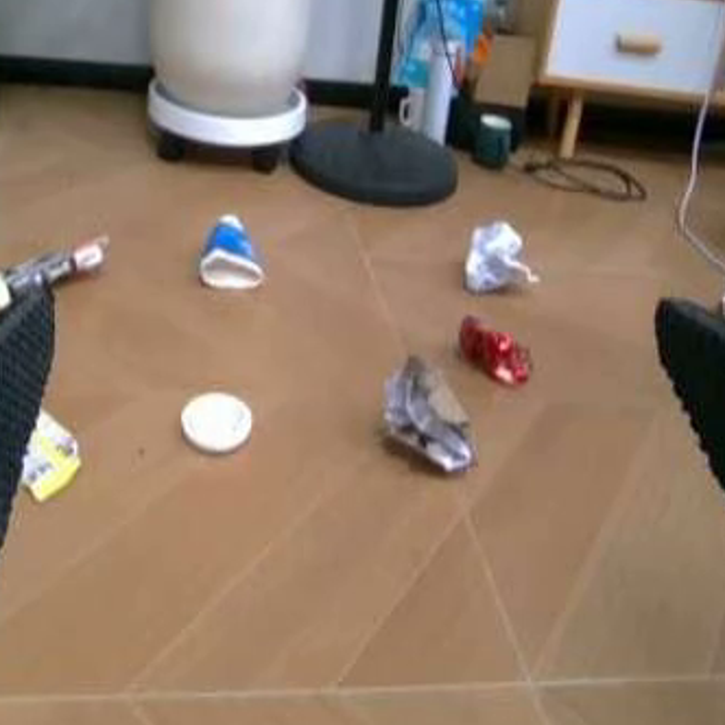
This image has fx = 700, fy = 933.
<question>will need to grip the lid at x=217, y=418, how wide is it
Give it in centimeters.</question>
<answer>9.7 cm</answer>
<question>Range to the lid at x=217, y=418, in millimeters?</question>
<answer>957 mm</answer>
